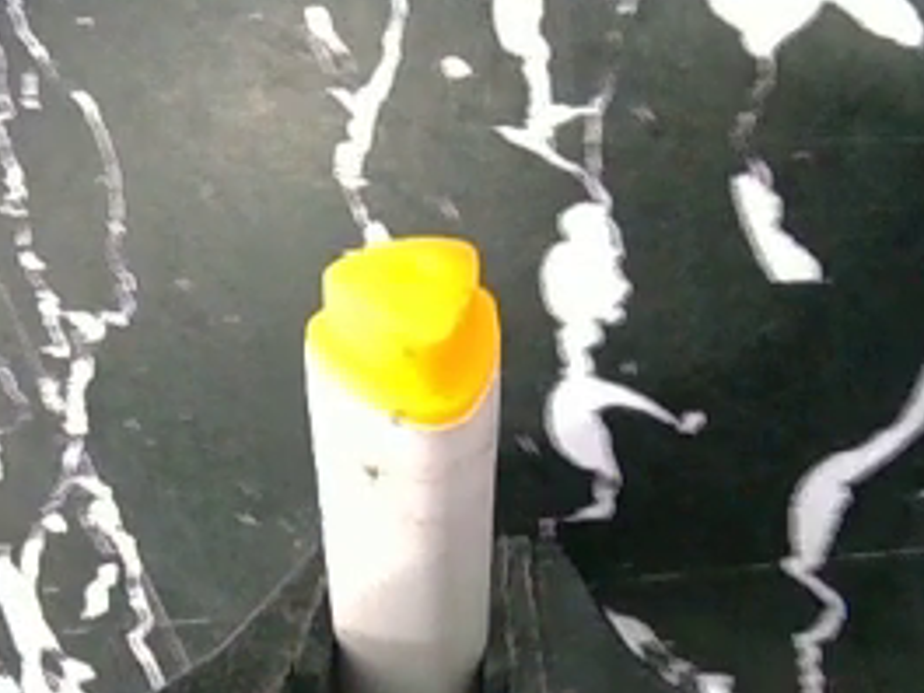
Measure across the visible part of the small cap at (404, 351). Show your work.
Actual size: about 1.3 cm
Edges: (404, 239), (404, 418)
Size in pixels = 418 - 239 = 179 px
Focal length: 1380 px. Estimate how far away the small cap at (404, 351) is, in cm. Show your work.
Depth = focal length * actual size / size in pixels = 1380 * 1.3 / 179 = 10.0 cm
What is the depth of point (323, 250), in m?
0.15
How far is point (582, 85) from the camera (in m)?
0.12
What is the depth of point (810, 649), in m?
0.14
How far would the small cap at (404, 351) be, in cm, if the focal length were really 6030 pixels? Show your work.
Depth = focal length * actual size / size in pixels = 6030 * 1.3 / 179 = 43.8 cm
